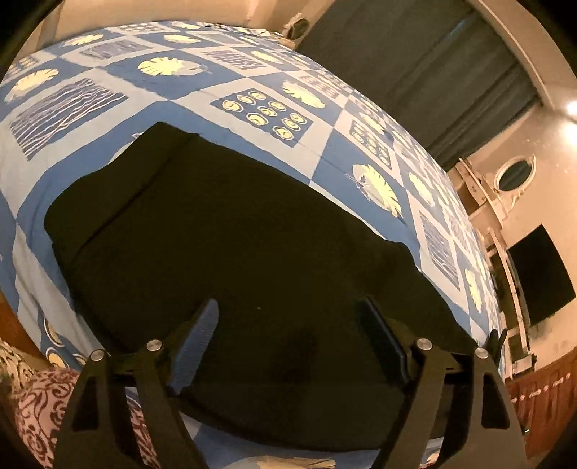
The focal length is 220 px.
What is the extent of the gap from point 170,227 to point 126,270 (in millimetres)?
40

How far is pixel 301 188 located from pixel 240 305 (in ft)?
0.374

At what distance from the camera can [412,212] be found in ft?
1.347

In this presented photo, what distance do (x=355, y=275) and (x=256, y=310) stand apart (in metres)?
0.099

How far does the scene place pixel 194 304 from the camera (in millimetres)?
112

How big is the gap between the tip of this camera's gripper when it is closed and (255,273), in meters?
0.027

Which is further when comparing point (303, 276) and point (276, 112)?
point (276, 112)

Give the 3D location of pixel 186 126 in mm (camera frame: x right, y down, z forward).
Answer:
(-118, -131, 209)

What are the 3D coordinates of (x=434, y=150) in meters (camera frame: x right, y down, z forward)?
(2.136, -1.291, 2.476)

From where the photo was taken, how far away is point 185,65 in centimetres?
30.0

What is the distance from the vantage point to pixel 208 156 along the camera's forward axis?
160 mm

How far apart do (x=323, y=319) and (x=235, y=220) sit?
93 mm

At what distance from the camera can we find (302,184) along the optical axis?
19.4cm

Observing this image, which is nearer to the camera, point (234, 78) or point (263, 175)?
point (263, 175)

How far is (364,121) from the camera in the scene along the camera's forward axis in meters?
0.646

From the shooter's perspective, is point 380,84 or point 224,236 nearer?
point 224,236

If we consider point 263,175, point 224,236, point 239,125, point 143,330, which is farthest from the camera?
point 239,125

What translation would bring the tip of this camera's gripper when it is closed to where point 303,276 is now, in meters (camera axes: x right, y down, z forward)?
(0.011, -0.008, 0.024)

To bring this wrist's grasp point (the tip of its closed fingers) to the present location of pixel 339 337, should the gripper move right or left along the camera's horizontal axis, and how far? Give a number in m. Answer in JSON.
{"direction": "right", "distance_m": 0.037}

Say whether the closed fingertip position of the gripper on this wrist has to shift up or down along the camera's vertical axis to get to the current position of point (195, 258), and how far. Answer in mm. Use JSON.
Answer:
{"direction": "up", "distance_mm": 23}

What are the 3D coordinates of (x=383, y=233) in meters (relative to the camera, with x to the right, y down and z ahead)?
(0.135, -0.008, 0.290)

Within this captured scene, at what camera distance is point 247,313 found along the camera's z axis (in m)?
0.124

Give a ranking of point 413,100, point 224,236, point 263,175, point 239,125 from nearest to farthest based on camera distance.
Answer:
1. point 224,236
2. point 263,175
3. point 239,125
4. point 413,100

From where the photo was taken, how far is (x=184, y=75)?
0.276m

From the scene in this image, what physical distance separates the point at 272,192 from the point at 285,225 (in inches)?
1.20

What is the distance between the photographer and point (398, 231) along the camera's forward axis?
32.3cm

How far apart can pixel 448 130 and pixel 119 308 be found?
3524 millimetres
